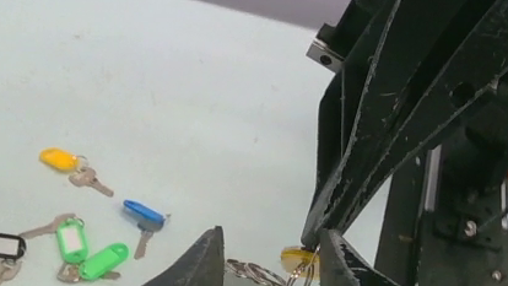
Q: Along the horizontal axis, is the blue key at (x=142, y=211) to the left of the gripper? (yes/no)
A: yes
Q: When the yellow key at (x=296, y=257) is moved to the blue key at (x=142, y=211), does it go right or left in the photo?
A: left
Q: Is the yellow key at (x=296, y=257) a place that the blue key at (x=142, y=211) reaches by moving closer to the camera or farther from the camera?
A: closer
